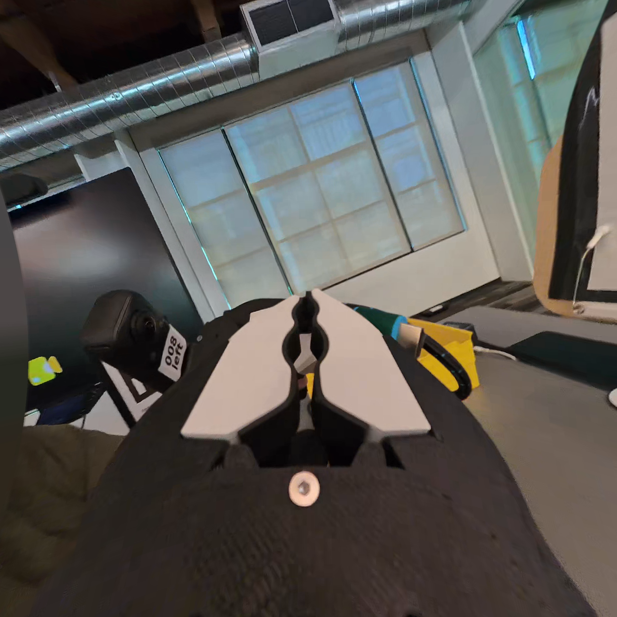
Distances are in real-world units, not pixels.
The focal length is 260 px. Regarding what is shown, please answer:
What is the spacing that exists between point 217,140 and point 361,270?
2.12 metres

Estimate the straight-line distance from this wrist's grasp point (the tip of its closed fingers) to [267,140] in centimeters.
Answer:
329.3

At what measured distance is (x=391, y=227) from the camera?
3.07 m

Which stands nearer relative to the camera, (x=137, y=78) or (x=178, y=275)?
(x=178, y=275)

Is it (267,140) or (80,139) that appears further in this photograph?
(267,140)

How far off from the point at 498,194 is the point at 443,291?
1160 mm

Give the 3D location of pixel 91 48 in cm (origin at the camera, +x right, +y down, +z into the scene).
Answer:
(-178.6, -214.4, 213.4)

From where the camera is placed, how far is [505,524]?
0.05 m

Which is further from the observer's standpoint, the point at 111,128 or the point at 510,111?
the point at 510,111

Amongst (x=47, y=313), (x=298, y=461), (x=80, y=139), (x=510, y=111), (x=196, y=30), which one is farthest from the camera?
(x=510, y=111)

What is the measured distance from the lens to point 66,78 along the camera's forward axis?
2056mm

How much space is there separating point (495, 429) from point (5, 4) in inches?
126.88

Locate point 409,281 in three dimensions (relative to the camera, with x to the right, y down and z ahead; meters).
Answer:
(1.205, -0.317, 3.096)

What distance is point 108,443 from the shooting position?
34.7cm

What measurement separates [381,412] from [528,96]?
4.78 metres

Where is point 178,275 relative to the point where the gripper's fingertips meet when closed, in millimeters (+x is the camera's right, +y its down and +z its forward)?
(-699, -169, 1246)

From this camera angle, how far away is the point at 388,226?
3.07m

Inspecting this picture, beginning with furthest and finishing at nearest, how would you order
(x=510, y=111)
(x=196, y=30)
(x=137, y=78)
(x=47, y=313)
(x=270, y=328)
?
(x=510, y=111) → (x=196, y=30) → (x=137, y=78) → (x=47, y=313) → (x=270, y=328)

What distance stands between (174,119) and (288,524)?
3.43m

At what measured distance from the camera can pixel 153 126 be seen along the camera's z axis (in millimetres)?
2552

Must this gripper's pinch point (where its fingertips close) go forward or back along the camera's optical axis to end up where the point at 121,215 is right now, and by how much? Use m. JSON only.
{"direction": "forward", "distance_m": 1.185}

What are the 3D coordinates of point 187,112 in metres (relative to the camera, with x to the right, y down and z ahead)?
(-1.200, -1.940, 2.568)

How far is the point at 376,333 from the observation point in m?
0.10

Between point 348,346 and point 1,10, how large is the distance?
9.912 ft

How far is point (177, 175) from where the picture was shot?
109.00 inches

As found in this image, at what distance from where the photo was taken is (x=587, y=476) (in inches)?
10.44

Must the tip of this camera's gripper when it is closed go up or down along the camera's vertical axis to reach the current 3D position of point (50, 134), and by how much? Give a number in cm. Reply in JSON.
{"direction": "up", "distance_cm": 131.3}
